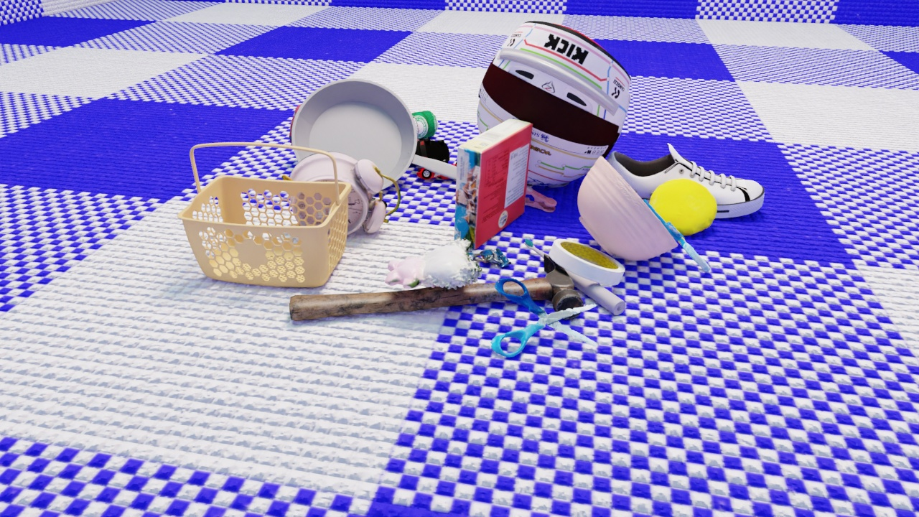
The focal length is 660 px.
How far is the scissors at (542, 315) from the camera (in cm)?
71.6
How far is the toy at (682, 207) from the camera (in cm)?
94.9
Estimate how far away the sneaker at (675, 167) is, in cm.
101.0
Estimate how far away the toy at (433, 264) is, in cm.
75.5
